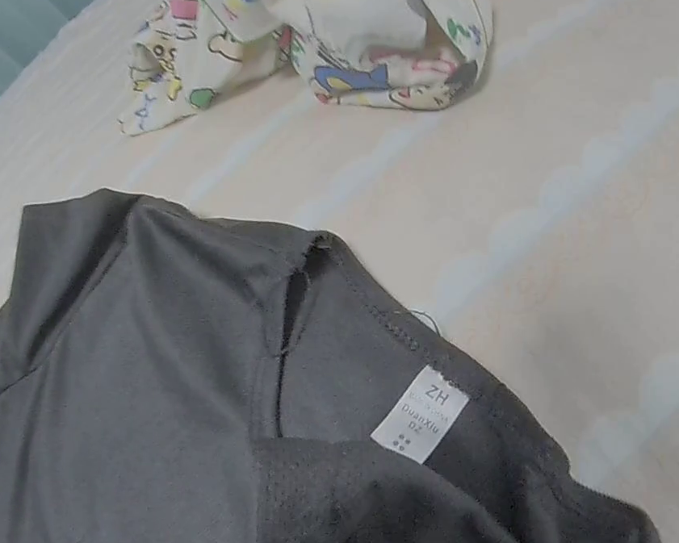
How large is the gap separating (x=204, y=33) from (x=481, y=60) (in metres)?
0.169

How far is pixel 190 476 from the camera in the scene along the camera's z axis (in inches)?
5.81

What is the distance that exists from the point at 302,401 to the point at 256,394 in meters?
0.020

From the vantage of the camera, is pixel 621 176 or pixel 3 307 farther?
pixel 3 307

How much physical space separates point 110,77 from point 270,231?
0.407 meters

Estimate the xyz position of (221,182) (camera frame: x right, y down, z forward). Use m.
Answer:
(-0.066, -0.053, 0.239)

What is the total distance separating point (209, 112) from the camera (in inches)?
11.32

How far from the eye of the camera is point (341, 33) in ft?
0.647

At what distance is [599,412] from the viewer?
11.9cm

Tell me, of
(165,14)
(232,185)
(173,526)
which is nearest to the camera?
(173,526)

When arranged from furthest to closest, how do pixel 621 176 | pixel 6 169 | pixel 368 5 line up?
pixel 6 169 > pixel 368 5 > pixel 621 176

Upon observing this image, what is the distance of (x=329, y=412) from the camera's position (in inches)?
5.77

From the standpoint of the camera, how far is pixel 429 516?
10.7cm

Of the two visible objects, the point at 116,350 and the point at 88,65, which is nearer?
the point at 116,350

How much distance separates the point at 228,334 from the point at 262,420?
0.144 ft

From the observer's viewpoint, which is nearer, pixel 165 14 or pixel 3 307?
pixel 3 307

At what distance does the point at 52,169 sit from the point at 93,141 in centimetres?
6.4

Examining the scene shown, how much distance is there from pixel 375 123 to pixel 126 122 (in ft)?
0.687

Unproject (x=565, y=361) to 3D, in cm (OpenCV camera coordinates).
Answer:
(7.6, 2.7, 13.1)

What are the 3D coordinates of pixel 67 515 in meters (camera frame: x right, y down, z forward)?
(-0.134, 0.115, 0.155)

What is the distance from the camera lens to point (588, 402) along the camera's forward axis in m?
0.122

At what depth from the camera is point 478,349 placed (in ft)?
0.470

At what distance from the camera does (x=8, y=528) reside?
0.162m
